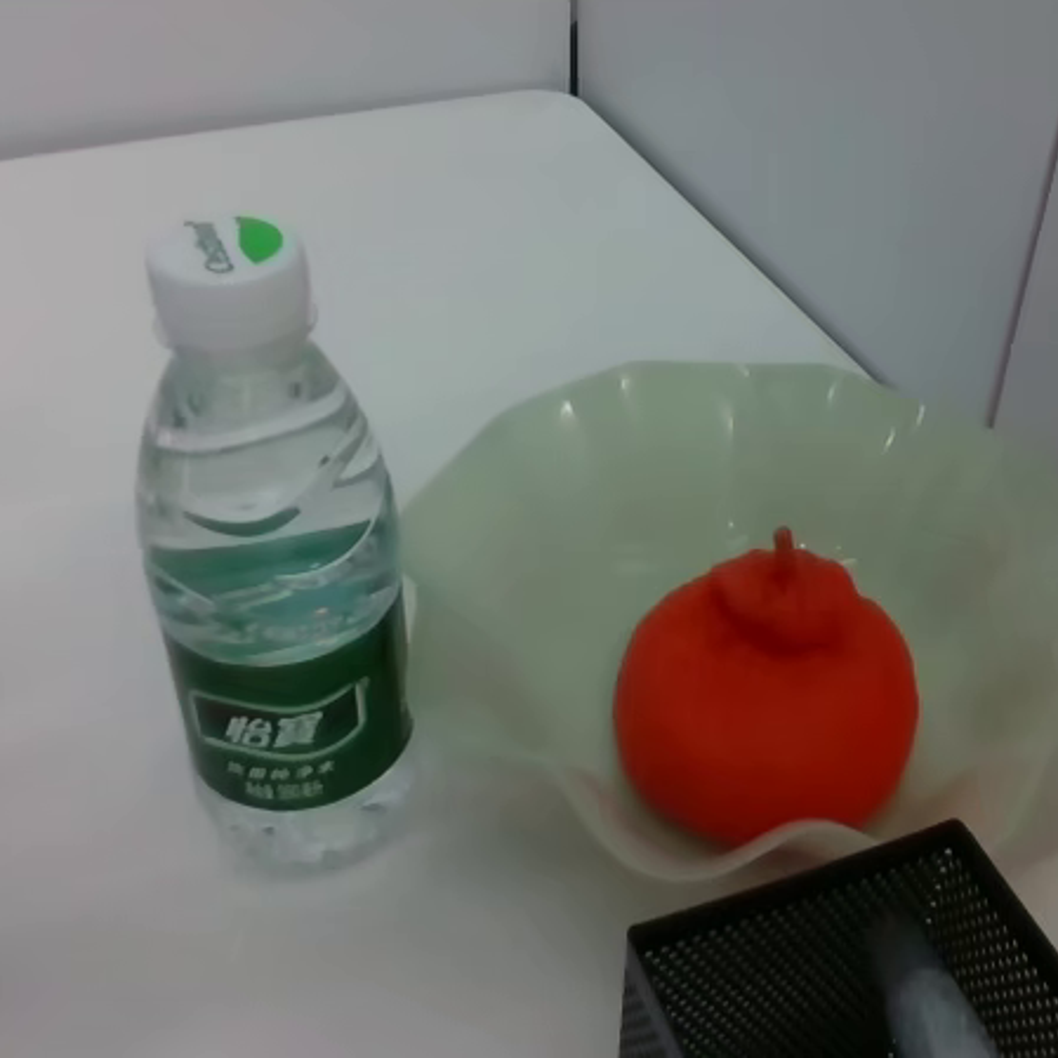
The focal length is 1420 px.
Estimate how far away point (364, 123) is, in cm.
76.6
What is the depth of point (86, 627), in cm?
46.1
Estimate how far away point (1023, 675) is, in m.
0.424
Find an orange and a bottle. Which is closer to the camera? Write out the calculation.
Orange: at (771, 693), depth ≈ 38.6 cm
Bottle: at (274, 554), depth ≈ 32.7 cm
Comparison: 32.7 < 38.6
Closer to the camera: bottle
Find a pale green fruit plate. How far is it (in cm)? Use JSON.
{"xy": [979, 514], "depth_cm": 47.1}
